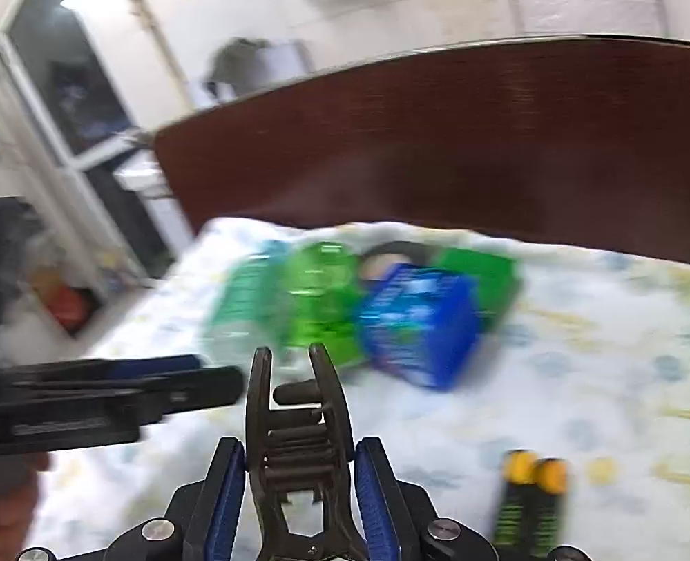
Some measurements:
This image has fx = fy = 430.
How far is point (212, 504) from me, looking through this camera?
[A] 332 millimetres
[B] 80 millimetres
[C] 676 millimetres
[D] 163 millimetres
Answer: B
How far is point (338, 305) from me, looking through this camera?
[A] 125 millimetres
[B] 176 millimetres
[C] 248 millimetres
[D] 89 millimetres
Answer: C
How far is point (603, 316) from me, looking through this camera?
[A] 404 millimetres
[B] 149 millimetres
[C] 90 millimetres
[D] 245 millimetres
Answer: D
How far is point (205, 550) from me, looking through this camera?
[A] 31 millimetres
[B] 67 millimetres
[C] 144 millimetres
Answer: B
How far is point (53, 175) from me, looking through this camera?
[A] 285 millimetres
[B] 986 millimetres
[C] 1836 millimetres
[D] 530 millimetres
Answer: C
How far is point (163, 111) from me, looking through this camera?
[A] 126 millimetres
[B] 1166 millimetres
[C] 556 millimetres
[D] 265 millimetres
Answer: B
